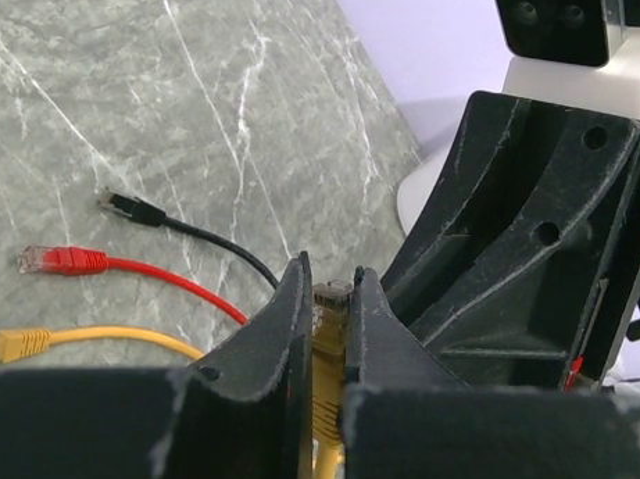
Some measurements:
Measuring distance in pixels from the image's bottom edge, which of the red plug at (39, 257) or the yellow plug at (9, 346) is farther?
The red plug
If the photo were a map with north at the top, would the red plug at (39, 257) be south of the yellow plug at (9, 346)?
No
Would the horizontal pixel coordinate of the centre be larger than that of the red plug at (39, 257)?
Yes
